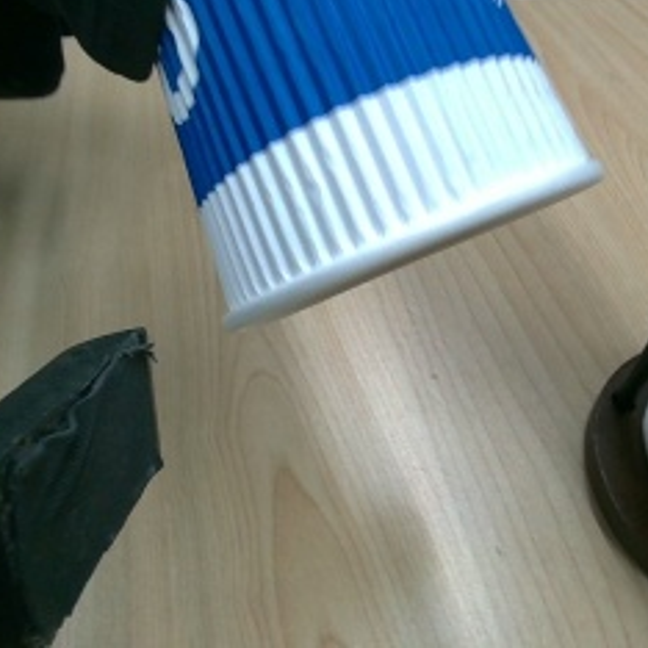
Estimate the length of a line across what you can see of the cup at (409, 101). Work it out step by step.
Real size ≈ 6.2 cm
Edges: (186, 160), (542, 67)
Apparent size = √((542 − 186)² + (160 − 67)²) = 368 px
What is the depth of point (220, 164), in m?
0.098
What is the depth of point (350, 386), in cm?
23.2
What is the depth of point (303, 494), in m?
0.202
